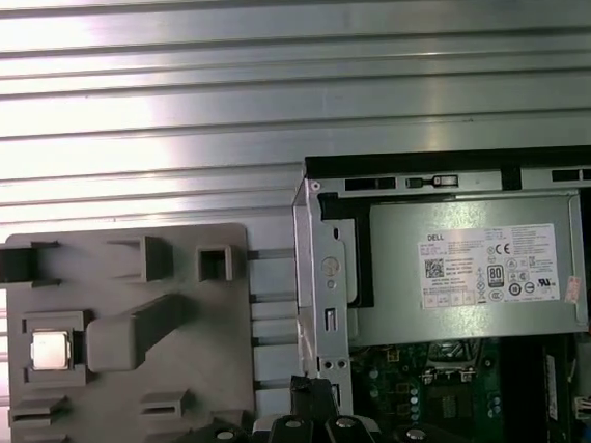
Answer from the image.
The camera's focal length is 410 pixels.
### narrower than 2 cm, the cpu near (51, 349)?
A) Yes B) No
B) No

